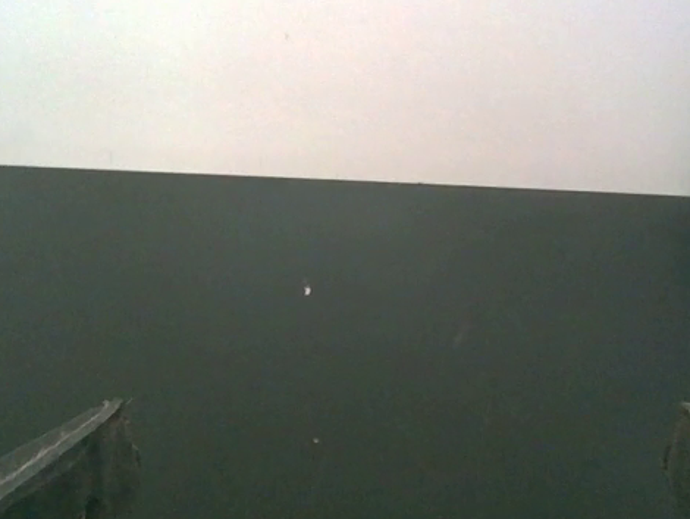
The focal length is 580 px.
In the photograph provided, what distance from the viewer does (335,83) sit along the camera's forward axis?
462 millimetres

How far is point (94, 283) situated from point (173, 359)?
94 millimetres

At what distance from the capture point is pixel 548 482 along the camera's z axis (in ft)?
0.812

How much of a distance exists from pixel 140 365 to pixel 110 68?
10.91 inches

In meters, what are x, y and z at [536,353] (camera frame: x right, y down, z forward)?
(0.106, 0.052, 0.313)

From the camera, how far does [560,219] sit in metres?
0.435

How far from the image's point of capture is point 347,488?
24.7 cm

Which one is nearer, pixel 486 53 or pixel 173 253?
pixel 173 253

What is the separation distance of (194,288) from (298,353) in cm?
8.9

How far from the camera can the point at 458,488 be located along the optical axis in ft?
0.807

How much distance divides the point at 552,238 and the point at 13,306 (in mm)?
354

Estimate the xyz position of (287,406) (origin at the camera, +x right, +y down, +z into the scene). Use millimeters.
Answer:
(-28, 71, 285)

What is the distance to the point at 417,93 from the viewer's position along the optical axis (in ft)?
1.511

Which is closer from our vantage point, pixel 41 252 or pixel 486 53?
pixel 41 252

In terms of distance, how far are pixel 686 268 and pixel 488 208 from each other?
0.487 feet

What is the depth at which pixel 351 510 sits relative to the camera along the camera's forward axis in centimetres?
23.9

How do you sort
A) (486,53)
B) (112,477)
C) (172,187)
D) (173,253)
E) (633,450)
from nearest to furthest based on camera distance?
(112,477) < (633,450) < (173,253) < (486,53) < (172,187)

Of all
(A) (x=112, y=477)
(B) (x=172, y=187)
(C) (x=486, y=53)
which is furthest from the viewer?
(B) (x=172, y=187)

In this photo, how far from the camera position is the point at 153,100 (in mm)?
483

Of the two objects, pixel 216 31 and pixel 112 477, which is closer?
pixel 112 477

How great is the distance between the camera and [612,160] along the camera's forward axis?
0.479 metres

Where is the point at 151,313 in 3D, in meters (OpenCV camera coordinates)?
(-0.112, 0.031, 0.343)

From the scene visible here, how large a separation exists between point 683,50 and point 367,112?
0.832 feet
